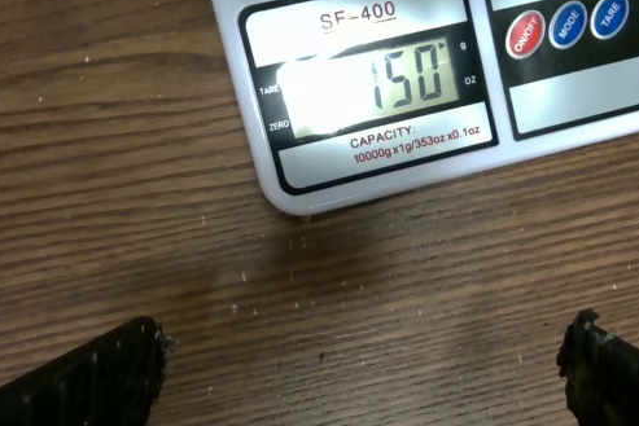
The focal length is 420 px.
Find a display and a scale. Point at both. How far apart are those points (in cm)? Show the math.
Display: pixel (366, 87), depth ≈ 12.6 cm
Scale: pixel (429, 70), depth ≈ 12.8 cm
Offset across the image ≈ 2.0 cm
Depth offset = 12.8 - 12.6 = 0.2 cm
Distance = √(offset across the image² + depth offset²) = √(2.0² + 0.2²) = 2.0 cm
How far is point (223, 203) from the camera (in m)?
0.139
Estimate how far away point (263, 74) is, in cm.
12.3
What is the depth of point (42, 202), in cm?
13.4
